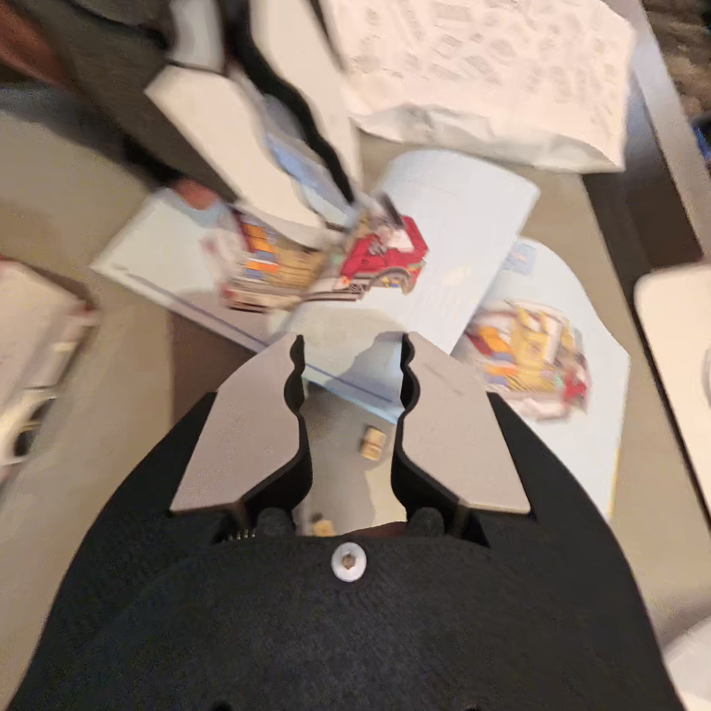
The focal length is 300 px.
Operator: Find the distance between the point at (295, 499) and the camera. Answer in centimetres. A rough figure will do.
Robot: 8 cm or so.
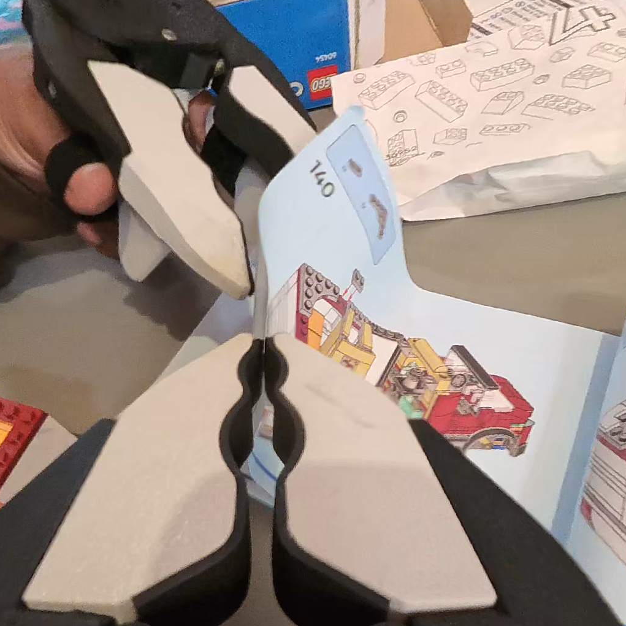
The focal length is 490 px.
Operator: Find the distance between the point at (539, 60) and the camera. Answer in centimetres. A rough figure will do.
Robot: 29 cm or so.
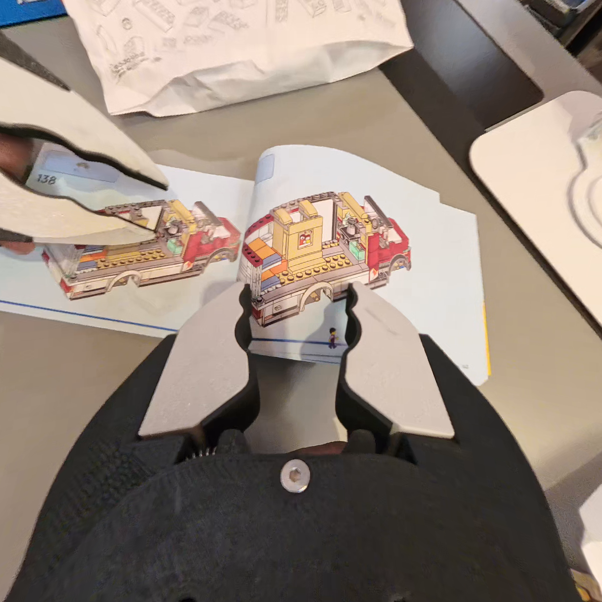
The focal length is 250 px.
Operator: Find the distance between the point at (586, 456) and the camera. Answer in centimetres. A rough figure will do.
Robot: 17 cm or so.
